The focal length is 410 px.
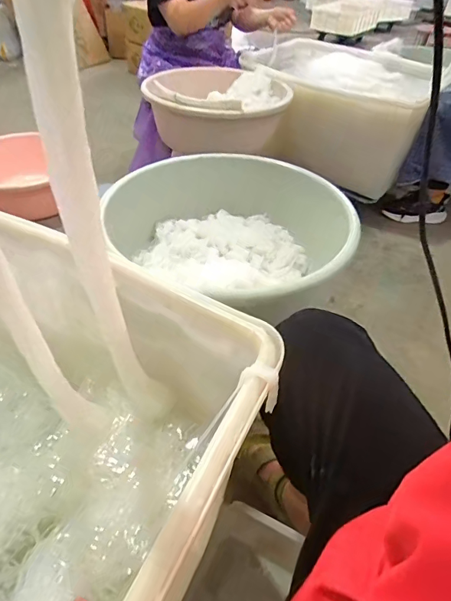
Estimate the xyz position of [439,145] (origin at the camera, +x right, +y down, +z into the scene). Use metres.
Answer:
(0.676, -0.489, 1.296)

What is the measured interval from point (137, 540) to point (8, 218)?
1.618ft

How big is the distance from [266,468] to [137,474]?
31.6cm

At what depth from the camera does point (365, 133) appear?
1.274 meters

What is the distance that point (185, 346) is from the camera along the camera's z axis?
1.924 feet

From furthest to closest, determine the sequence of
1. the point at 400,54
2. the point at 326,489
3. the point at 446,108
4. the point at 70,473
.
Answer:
the point at 400,54
the point at 446,108
the point at 70,473
the point at 326,489

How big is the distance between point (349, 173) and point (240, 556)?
120.3 centimetres

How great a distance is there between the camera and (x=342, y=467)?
1.515 ft

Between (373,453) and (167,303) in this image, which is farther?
(167,303)

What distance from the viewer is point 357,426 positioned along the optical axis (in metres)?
0.470

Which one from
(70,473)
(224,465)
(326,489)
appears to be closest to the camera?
(224,465)

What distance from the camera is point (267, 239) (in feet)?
2.996

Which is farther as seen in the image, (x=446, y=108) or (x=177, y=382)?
(x=446, y=108)

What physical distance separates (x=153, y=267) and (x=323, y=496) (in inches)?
20.68

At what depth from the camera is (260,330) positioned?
1.656 ft

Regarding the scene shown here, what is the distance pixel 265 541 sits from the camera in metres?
0.708

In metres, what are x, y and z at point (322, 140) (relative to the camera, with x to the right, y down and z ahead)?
(0.311, -0.514, 1.323)

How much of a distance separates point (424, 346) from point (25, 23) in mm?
1128

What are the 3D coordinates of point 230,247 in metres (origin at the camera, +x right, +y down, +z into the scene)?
(0.011, -0.114, 0.874)

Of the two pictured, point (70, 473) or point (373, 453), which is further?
point (70, 473)

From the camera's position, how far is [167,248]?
33.96 inches

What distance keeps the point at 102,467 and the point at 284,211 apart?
3.355 feet

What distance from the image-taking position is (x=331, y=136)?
1301 millimetres
